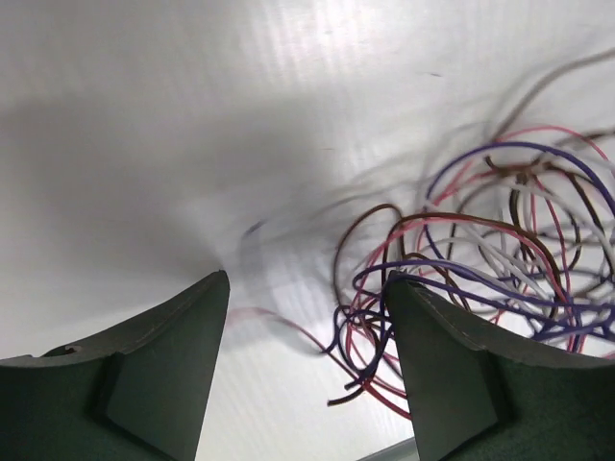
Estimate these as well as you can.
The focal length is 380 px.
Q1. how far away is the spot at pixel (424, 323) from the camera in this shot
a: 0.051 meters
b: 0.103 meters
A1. b

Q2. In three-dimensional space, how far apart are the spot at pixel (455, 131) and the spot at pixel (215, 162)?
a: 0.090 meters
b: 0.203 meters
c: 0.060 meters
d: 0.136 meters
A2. a

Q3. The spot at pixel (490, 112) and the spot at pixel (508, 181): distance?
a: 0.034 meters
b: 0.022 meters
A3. a

